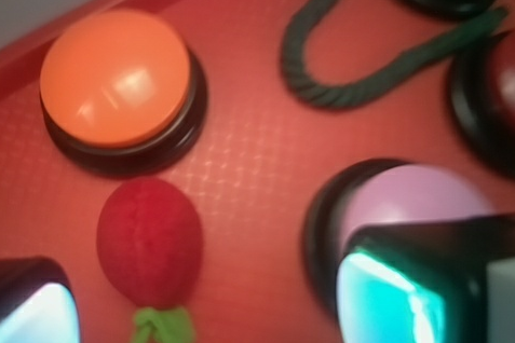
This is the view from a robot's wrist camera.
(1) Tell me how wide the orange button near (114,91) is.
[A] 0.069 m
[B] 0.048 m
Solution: [A] 0.069 m
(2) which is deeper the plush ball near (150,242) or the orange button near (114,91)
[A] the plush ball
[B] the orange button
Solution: [B] the orange button
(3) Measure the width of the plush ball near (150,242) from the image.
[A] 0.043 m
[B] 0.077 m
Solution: [A] 0.043 m
